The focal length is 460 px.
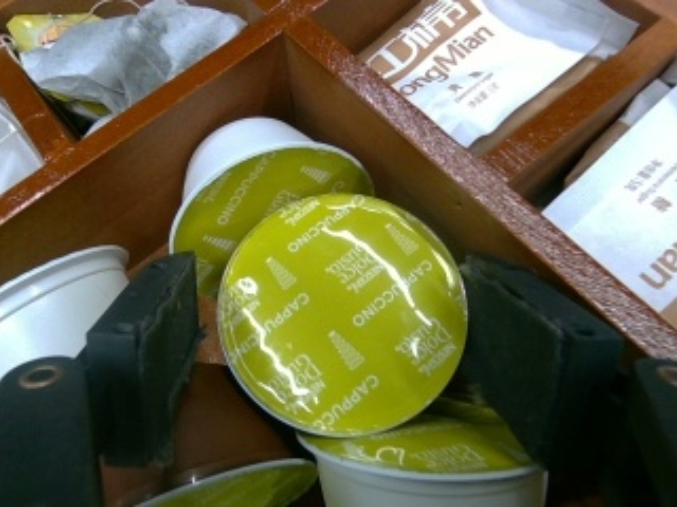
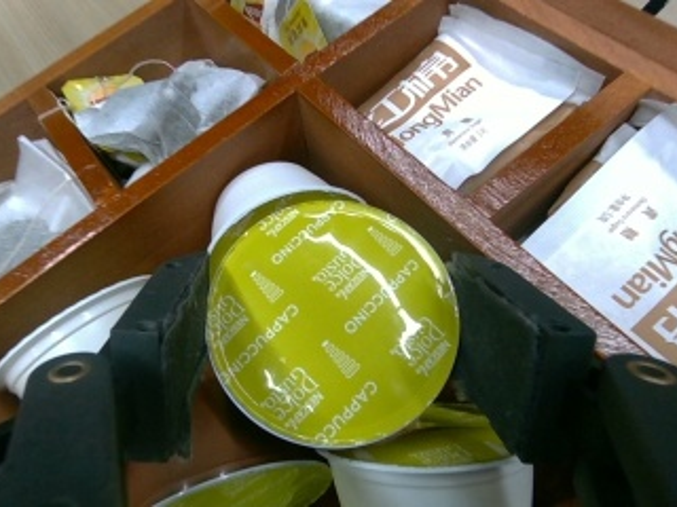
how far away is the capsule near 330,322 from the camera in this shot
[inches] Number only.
3.3
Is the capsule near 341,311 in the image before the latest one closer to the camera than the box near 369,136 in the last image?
yes
